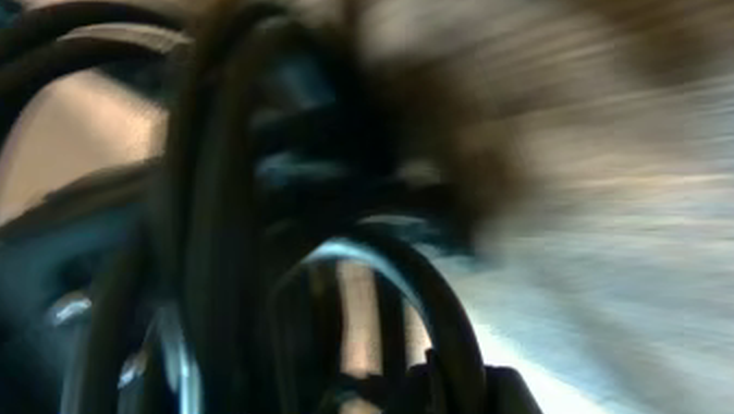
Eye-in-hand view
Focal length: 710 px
The surface at x=22, y=293 sits 6.7 in from the camera.
In this image, the depth of the surface at x=236, y=114 is roughly 4.2 in.
The surface at x=467, y=190 sits 6.0 in from the camera.
Of the surface at x=184, y=336 and the surface at x=303, y=92, nearest the camera position is the surface at x=184, y=336.
As the crow flies, the surface at x=236, y=114 to the surface at x=306, y=160 is 1.5 in.
